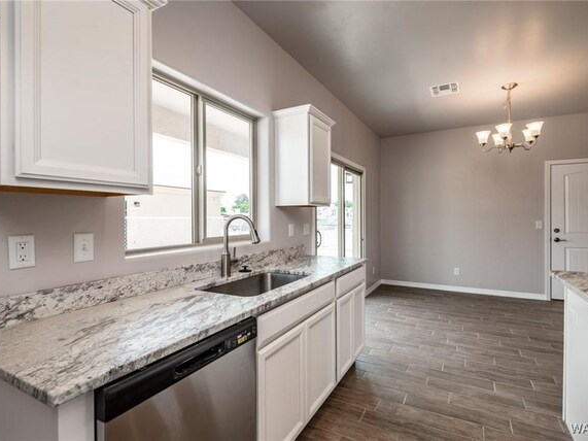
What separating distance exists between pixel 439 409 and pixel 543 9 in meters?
2.91

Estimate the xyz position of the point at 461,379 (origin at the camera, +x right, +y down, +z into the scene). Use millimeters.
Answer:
(1324, 1254, 2494)

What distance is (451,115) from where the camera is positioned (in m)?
4.59

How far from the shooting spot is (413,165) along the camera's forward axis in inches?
220

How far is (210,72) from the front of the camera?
80.8 inches

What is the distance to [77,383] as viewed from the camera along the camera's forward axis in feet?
2.52

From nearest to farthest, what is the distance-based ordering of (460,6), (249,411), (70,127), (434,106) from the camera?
(70,127) → (249,411) → (460,6) → (434,106)

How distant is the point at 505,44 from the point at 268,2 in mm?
2055

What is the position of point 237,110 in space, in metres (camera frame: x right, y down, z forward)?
(-0.43, -0.84, 2.44)

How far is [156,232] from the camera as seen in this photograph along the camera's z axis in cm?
185

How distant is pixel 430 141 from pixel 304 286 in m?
4.65

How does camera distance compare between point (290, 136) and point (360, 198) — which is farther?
point (360, 198)

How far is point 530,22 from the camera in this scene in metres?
2.42

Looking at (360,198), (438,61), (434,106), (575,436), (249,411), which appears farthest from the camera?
(360,198)

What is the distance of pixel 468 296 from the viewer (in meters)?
4.99

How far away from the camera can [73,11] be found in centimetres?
107

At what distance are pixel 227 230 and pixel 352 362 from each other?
1495 mm

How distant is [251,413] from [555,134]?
18.4 ft

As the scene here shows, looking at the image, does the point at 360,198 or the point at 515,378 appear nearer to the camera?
the point at 515,378

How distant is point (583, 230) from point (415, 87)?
335cm

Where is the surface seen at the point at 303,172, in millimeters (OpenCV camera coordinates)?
(77, -390, 2595)

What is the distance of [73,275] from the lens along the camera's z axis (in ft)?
4.44

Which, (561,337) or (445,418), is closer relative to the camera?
(445,418)
